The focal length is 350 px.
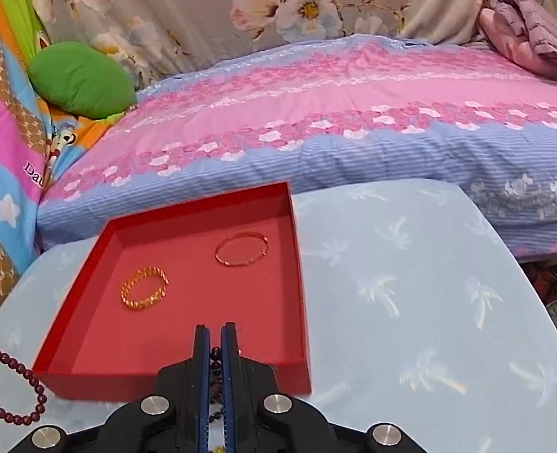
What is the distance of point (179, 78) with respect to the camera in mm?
1122

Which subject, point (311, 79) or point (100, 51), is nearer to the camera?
point (311, 79)

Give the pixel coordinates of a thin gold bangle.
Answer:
(241, 249)

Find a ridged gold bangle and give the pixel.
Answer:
[145,287]

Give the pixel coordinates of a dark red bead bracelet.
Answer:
(6, 387)

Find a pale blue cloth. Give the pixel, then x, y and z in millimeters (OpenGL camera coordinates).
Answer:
[412,322], at (115, -78, -272)

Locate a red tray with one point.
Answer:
(292, 266)

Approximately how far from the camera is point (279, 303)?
318mm

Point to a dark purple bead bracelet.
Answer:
(215, 368)

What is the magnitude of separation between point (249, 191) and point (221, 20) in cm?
90.7

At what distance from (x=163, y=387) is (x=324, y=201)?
37.8cm

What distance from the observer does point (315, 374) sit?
25.3 centimetres

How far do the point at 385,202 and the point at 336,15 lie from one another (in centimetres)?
91.9

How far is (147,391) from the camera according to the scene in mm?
233

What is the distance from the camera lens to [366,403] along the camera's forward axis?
0.737 feet

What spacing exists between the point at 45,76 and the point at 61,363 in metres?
0.842

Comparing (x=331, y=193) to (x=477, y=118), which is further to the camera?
(x=477, y=118)

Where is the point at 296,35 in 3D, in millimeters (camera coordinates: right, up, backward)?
(88, 657, -1081)

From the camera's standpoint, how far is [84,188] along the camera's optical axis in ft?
1.851

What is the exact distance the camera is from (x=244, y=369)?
0.090 meters

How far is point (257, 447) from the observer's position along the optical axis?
65 mm

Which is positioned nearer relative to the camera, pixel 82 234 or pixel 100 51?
pixel 82 234

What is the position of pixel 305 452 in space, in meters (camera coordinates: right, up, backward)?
(0.007, -0.044, -0.060)
